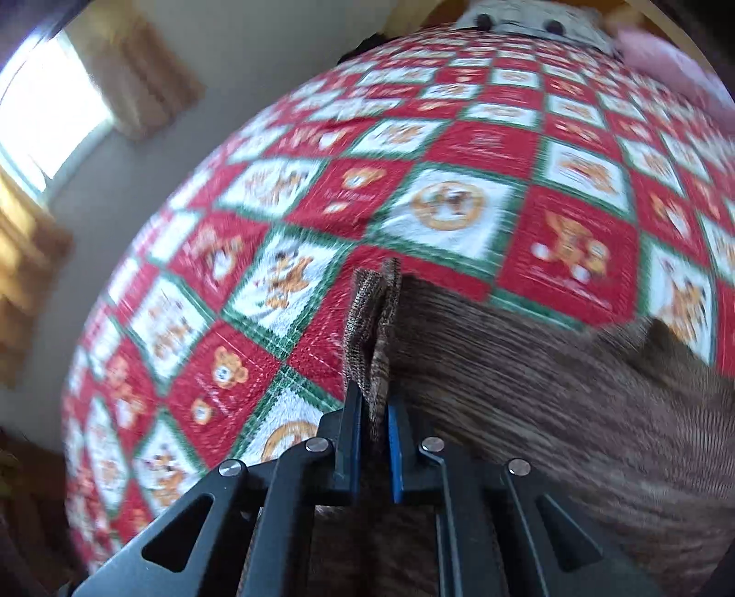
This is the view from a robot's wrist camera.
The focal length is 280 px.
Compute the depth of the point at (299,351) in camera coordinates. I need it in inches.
7.1

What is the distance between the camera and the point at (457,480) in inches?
2.4

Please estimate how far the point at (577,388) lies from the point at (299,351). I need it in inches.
6.5

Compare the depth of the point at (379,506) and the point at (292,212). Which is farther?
point at (292,212)

